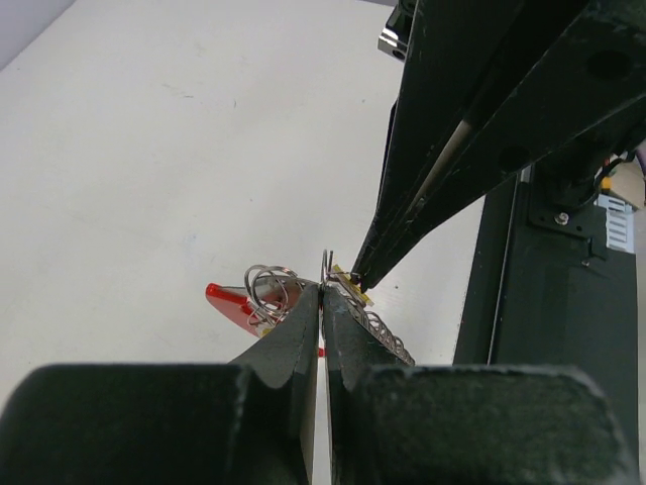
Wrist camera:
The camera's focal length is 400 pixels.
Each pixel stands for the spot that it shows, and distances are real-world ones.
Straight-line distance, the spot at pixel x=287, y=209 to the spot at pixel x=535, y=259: 282 mm.
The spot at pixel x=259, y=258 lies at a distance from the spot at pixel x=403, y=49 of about 307 mm.
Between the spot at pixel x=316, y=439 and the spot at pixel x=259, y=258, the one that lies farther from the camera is the spot at pixel x=259, y=258.
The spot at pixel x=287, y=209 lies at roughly 462 mm from the camera.
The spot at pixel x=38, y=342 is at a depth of 389 mm.
